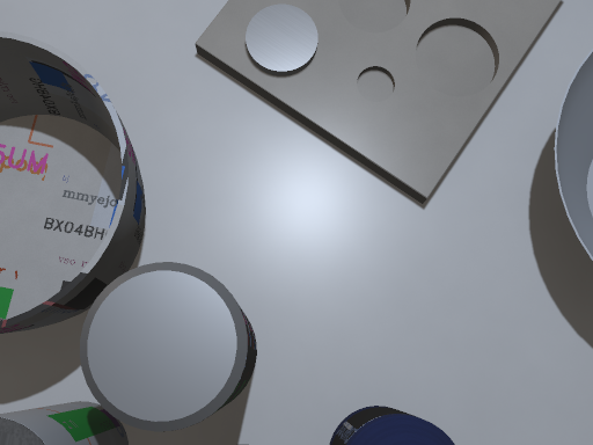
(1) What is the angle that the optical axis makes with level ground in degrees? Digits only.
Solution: 79
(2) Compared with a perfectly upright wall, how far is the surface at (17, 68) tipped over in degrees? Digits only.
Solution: 4
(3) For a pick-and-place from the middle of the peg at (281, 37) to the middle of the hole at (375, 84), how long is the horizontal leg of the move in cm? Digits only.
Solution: 6
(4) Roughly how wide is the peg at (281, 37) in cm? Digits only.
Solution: 4
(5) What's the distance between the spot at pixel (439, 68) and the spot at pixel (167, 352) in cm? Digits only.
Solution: 25
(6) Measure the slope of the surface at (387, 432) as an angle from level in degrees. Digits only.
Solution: 58
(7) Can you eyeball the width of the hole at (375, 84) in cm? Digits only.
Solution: 2
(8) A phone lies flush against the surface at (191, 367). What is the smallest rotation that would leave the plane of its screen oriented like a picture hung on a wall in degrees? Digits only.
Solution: 90
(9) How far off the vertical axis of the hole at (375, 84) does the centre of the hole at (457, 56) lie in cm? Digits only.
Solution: 5
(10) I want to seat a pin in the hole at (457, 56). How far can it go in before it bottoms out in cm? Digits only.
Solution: 1
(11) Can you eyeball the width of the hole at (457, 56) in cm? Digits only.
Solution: 5
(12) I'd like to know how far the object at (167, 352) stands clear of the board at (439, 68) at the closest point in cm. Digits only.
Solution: 11
